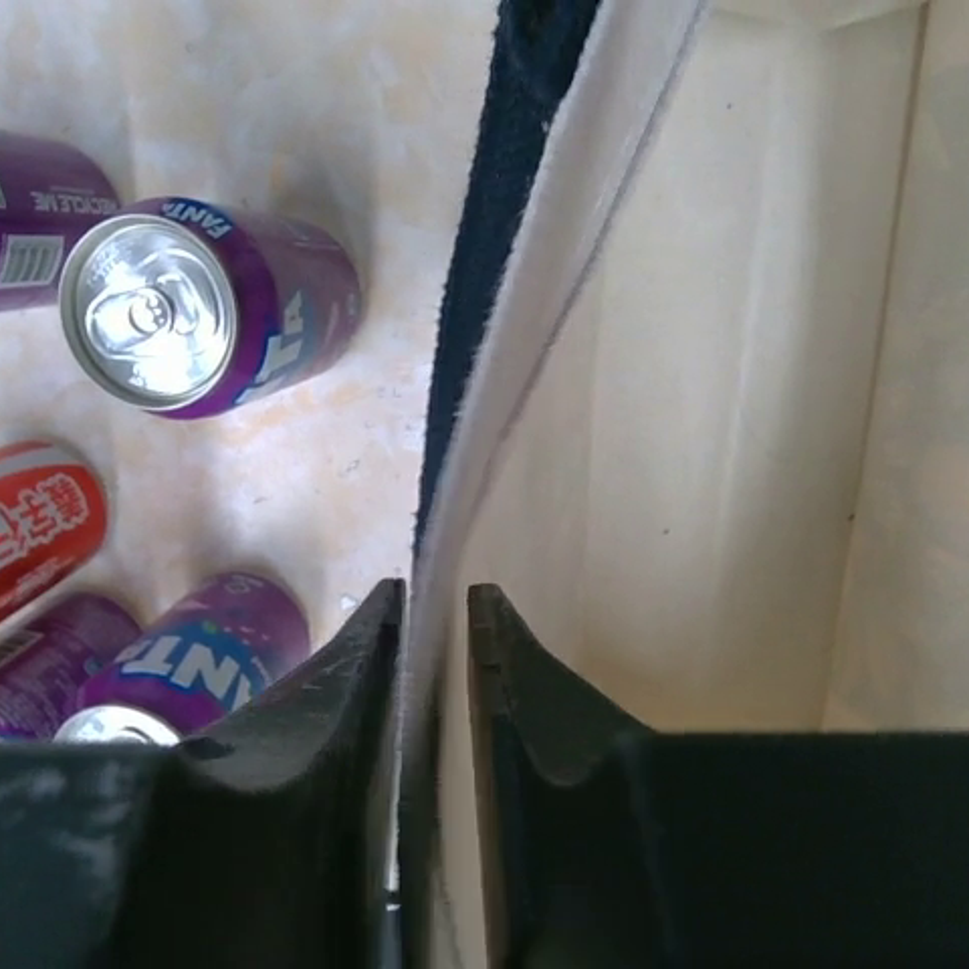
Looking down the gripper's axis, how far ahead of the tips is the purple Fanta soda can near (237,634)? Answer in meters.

Roughly 0.078 meters.

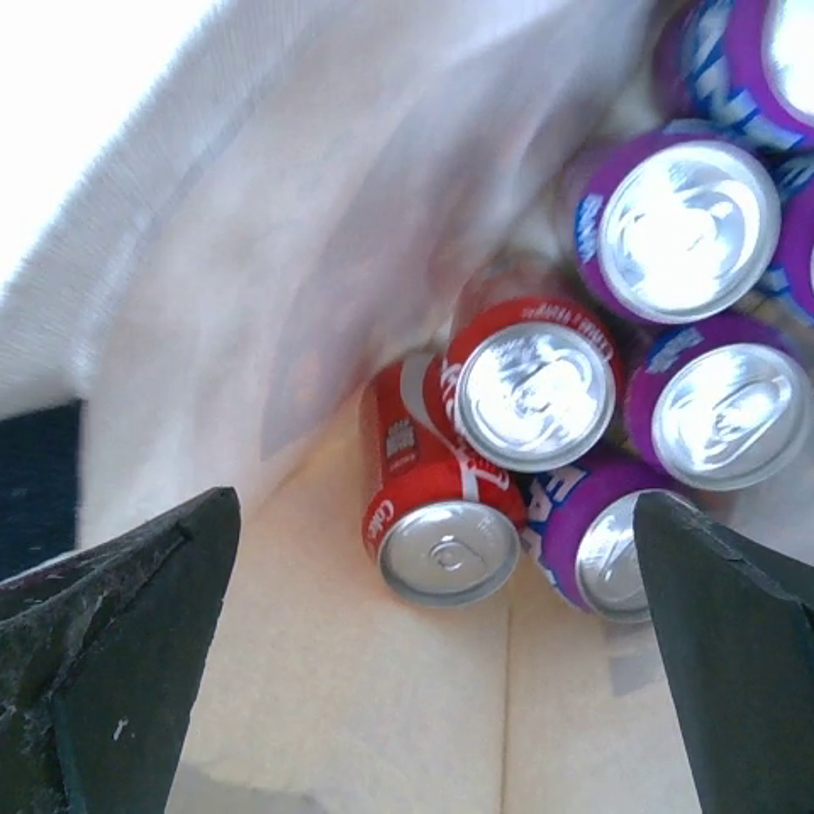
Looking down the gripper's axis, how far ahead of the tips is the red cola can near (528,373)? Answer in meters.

Roughly 0.074 meters.

